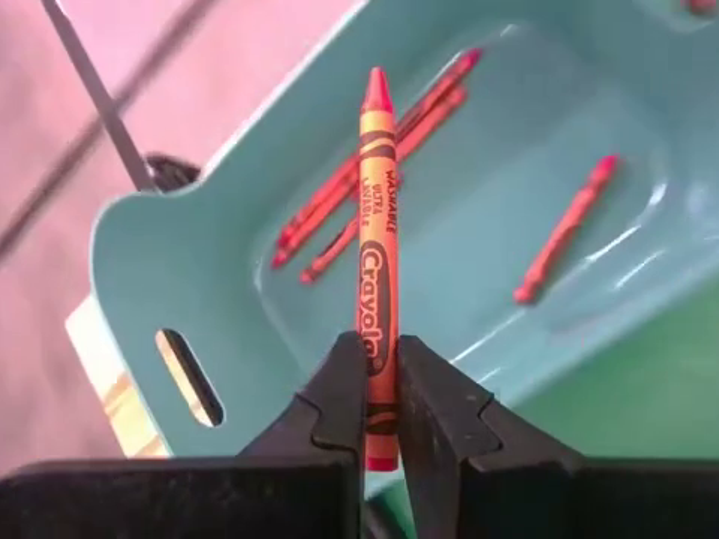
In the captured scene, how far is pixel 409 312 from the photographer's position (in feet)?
0.966

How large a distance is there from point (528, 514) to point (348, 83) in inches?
10.13

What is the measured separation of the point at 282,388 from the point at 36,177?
190.2 centimetres

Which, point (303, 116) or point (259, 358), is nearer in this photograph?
point (303, 116)

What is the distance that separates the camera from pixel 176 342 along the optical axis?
0.260m

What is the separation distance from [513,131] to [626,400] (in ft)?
0.507

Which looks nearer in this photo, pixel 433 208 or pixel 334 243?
pixel 433 208

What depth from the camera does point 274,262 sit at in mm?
328

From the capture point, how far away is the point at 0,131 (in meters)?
1.855

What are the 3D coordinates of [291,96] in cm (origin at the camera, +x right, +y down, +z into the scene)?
(-3.6, -9.1, 25.4)

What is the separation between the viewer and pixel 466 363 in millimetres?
280

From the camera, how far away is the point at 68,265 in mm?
1589

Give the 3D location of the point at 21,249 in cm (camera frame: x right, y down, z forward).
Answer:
(-123.5, -7.4, 170.2)

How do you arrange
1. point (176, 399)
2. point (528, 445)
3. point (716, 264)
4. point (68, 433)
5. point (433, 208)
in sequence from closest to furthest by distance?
point (528, 445) < point (716, 264) < point (176, 399) < point (433, 208) < point (68, 433)

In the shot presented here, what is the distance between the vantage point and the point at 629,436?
0.827 ft

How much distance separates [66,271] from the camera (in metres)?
1.592

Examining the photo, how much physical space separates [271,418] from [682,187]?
9.45 inches

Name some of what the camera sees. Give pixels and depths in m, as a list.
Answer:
- teal tray (511, 195): 0.273 m
- red crayon (375, 225): 0.107 m
